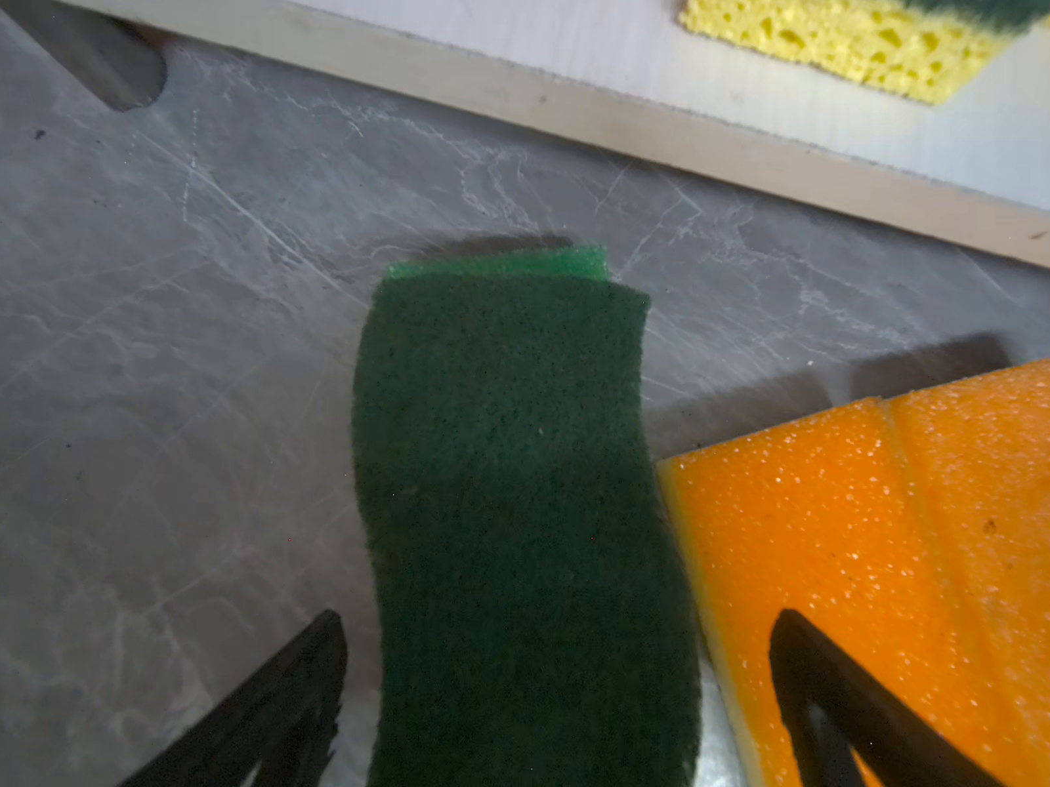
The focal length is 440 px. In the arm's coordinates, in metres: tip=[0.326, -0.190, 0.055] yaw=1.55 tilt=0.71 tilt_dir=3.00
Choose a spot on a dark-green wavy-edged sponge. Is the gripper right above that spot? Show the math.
Dark-green wavy-edged sponge: pixel (512, 509)
Spot straight below the gripper: (556, 640)
Gap right in the picture ≈ -0.011 m
Gap up in the picture ≈ 0.025 m
Picture right, in the arm's axes = (cos(yaw), sin(yaw)) = (cos(1.55), sin(1.55)) = (0.021, 1.000)
Picture up, in the arm's axes = (-sin(yaw), cos(yaw)) = (-1.000, 0.021)
Move = gap right × picture right + gap up × picture up = -0.011 × (0.021, 1.000) + 0.025 × (-1.000, 0.021) = (-0.025, -0.010) m
Goal = tip + move = (0.326, -0.190) + (-0.025, -0.010) = (0.301, -0.200) m
Length of the move = √((-0.025)² + (-0.010)²) = 0.027 m
Lined up (within 0.02 m)? 0.027 ≥ 0.02, so no
